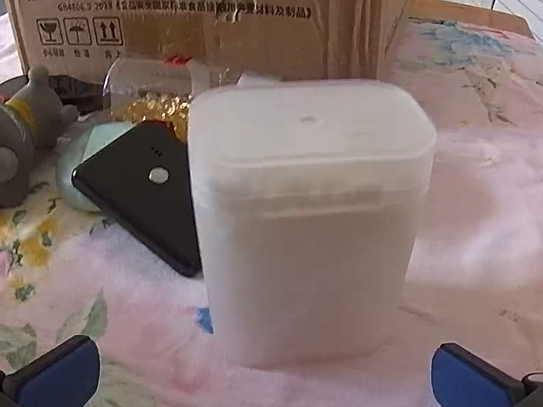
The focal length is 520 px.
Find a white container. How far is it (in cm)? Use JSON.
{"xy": [310, 178], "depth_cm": 12.3}
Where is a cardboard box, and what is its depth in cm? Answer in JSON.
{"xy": [294, 3], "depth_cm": 25.3}
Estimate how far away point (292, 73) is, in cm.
27.9
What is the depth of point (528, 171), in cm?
24.9
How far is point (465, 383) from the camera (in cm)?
11.2
